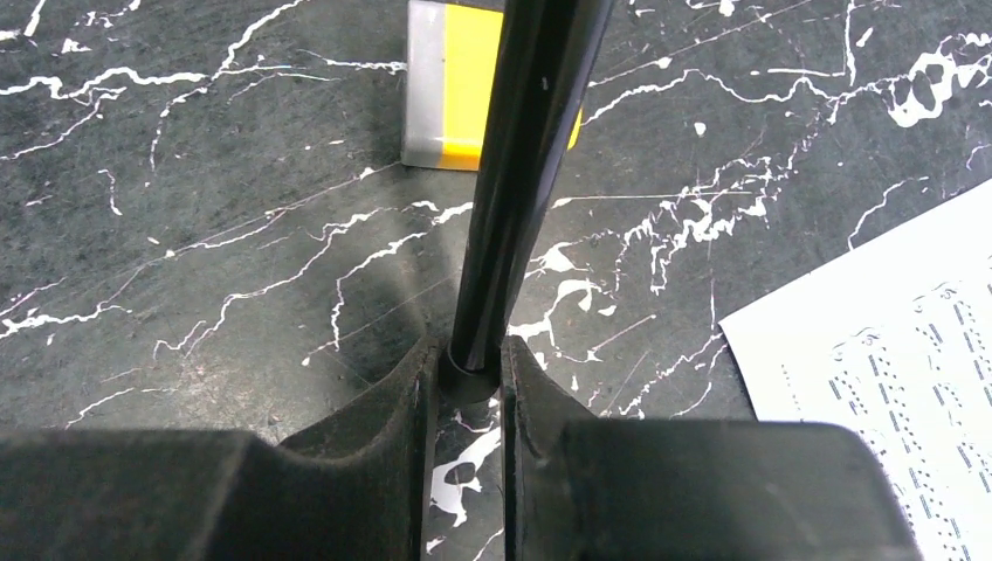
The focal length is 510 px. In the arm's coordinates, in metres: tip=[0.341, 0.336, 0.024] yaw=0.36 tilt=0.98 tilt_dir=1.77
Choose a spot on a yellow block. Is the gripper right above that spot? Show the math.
Yellow block: at (450, 88)
Where the gripper would land: (470, 345)
Error right in the picture ≈ -0.007 m
Error up in the picture ≈ 0.071 m
Picture right, in the arm's axes = (cos(yaw), sin(yaw)) = (cos(0.36), sin(0.36)) = (0.936, 0.352)
Picture up, in the arm's axes = (-sin(yaw), cos(yaw)) = (-0.352, 0.936)
Move = error right × picture right + error up × picture up = -0.007 × (0.936, 0.352) + 0.071 × (-0.352, 0.936) = (-0.032, 0.064) m
Goal = tip + move = (0.341, 0.336) + (-0.032, 0.064) = (0.309, 0.400) m
Distance to move = √((-0.032)² + 0.064²) = 0.072 m
Lined up (within 0.02 m)? 0.072 ≥ 0.02, so no
